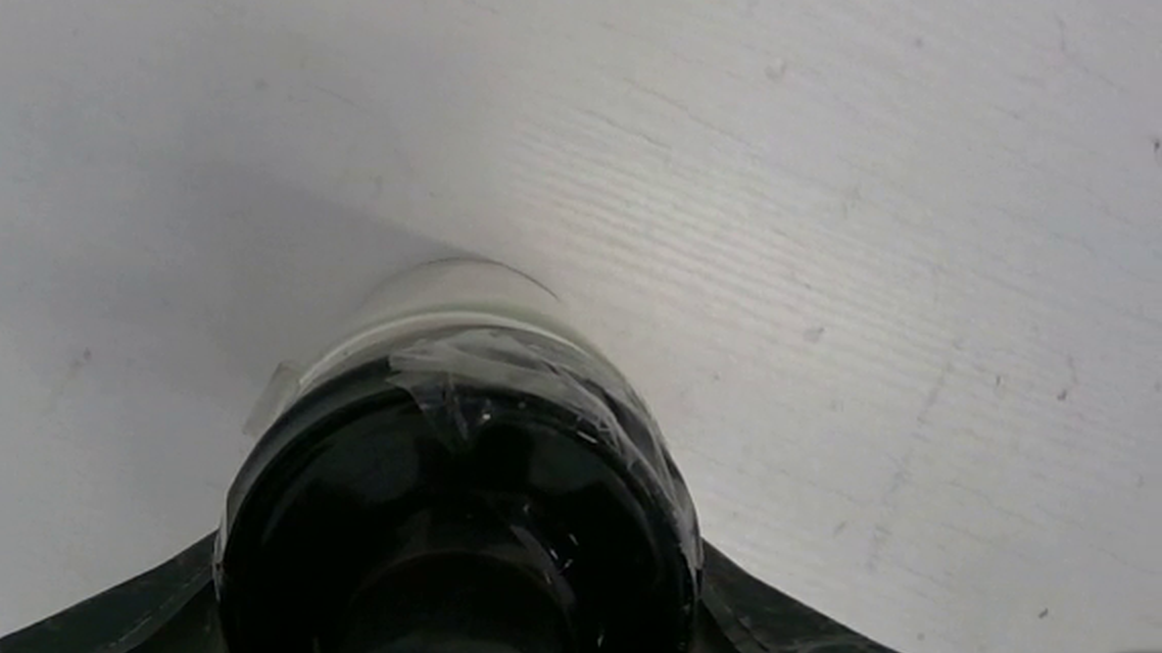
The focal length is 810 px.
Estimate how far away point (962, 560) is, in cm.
21.2
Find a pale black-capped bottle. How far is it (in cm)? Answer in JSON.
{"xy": [460, 535], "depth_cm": 8.6}
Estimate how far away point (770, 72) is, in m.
0.176
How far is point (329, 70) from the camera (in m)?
0.173
